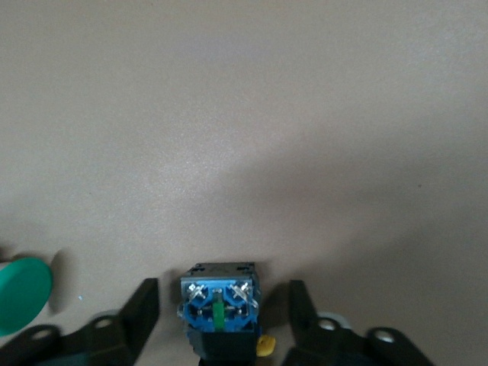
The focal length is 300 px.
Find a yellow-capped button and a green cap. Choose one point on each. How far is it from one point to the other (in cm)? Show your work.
Yellow-capped button: pixel (267, 342), depth: about 13.3 cm
Green cap: pixel (26, 280), depth: about 15.0 cm
Gap across the image: about 12.4 cm
Depth gap = 15.0 - 13.3 = 1.7 cm
Total distance = sqrt(gap across the image^2 + depth gap^2) = sqrt(12.4^2 + 1.7^2) = 12.5 cm
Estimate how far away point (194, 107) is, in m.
0.16
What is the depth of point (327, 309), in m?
0.15
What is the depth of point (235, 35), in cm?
15.7
